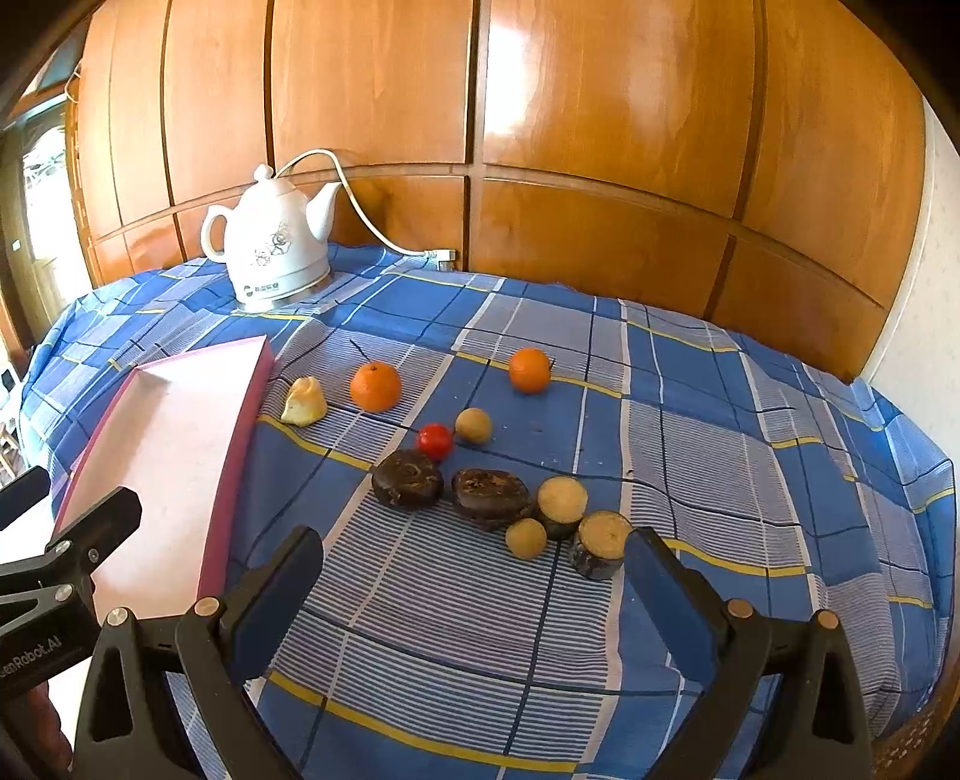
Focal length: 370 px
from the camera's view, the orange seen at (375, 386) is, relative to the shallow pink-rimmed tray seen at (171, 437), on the right.
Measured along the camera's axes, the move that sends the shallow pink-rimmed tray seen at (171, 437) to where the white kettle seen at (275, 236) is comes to 26 mm right, 243 mm up and 120 mm forward.
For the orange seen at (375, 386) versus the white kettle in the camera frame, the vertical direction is down.
